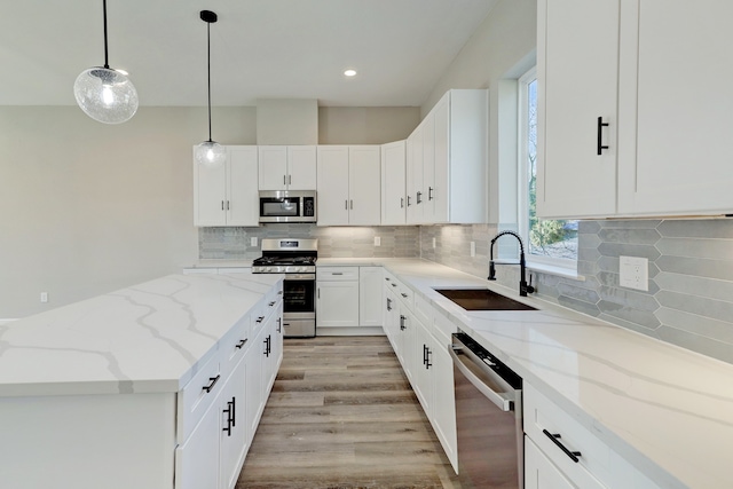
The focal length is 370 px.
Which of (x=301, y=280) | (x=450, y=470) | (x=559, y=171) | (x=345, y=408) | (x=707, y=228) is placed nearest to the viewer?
(x=707, y=228)

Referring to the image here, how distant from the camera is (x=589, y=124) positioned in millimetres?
1191

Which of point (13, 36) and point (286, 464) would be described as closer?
point (286, 464)

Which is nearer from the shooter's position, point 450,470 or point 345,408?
point 450,470

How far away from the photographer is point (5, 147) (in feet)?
15.1

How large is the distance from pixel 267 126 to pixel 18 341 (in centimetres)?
365

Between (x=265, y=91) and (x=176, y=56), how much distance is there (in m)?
1.02

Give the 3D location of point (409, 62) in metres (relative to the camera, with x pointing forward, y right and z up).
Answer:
(3.51, 0.41, 1.75)

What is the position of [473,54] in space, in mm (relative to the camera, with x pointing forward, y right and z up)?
(2957, 866, 1537)

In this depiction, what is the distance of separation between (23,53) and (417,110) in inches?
161

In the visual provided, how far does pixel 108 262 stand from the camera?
4734 mm

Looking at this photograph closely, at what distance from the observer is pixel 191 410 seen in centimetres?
113

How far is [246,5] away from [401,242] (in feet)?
10.2

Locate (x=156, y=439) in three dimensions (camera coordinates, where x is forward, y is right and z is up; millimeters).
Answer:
(1038, -596, -553)

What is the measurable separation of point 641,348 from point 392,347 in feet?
9.38

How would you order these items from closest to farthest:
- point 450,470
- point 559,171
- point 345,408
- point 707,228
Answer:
point 707,228
point 559,171
point 450,470
point 345,408

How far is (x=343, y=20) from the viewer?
110 inches

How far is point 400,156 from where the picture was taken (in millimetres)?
4145

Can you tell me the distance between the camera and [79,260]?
15.4 ft

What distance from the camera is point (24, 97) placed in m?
4.38

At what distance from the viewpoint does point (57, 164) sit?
4.67 metres

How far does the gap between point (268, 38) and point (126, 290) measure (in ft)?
7.35

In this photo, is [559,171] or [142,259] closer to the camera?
[559,171]
